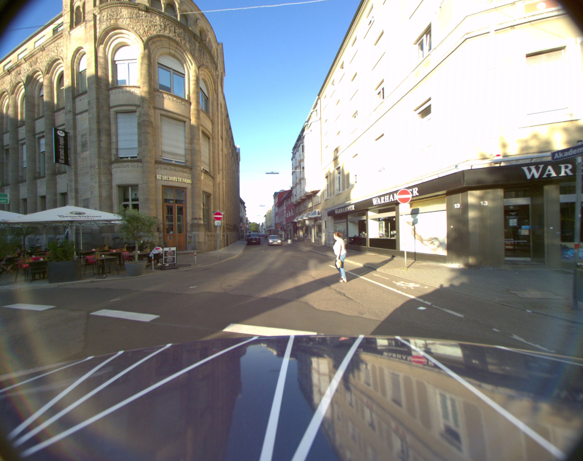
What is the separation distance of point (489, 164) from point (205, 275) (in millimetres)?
11910

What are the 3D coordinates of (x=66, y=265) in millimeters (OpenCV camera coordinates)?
(-8677, 1231, 7848)

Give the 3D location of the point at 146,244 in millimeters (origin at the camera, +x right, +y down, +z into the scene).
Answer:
(-8486, 685, 11881)

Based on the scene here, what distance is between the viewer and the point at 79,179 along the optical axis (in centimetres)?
1603

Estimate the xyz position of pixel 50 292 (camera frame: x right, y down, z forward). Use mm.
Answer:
(-8448, 2070, 7142)

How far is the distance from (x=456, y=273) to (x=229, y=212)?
28.5 m

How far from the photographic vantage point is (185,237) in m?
16.7

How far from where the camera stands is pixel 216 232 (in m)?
20.1

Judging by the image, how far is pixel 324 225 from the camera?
23.5 meters

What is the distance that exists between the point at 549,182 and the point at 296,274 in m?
8.84

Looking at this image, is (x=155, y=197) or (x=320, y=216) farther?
(x=320, y=216)

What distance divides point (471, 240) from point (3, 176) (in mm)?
39854

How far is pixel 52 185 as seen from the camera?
1772 cm

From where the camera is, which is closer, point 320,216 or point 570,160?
point 570,160

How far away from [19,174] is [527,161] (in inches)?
1479

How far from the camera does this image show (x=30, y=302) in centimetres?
578

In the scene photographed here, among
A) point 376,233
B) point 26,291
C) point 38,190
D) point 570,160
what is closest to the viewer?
point 570,160

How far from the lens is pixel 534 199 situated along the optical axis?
721 cm

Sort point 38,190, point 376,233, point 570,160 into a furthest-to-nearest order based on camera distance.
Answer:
point 38,190, point 376,233, point 570,160

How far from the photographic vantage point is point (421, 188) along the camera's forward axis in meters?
9.02

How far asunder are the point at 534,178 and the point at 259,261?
40.4ft

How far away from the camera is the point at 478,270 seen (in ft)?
24.8
